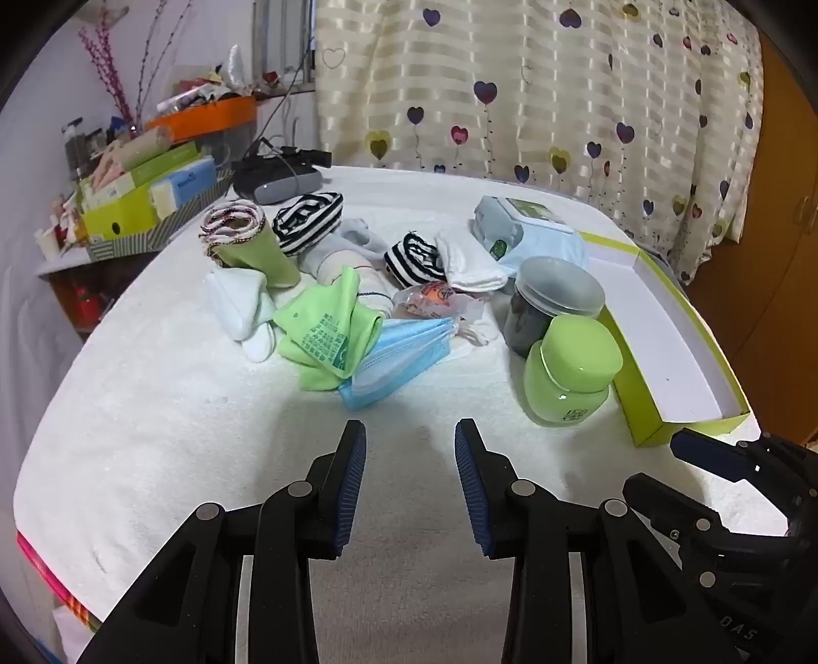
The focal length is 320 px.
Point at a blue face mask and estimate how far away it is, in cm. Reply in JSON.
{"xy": [407, 347], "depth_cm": 19.4}
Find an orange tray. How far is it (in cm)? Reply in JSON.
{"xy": [214, 116], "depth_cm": 47.3}
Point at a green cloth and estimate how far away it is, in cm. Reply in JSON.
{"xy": [331, 330], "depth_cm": 17.1}
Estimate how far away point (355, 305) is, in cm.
17.9
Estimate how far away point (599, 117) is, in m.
0.529
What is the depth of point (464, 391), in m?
0.207
